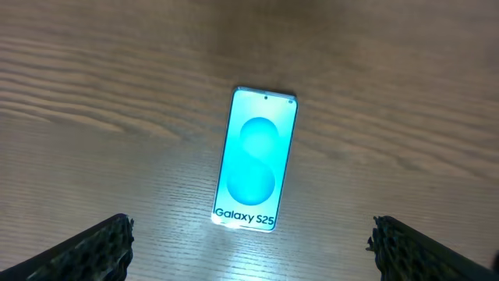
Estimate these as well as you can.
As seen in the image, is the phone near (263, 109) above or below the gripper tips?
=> above
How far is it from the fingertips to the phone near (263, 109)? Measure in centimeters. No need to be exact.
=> approx 18 cm
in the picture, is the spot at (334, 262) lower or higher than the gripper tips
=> lower
